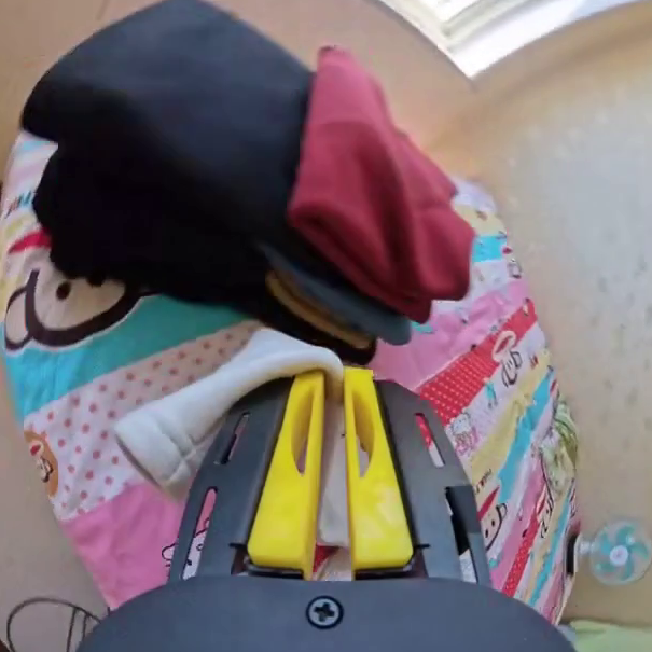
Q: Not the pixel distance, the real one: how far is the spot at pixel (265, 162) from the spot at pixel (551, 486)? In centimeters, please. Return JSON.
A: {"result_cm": 141.1}
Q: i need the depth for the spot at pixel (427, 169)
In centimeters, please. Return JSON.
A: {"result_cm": 35.6}
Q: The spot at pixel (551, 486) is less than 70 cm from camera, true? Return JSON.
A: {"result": false}
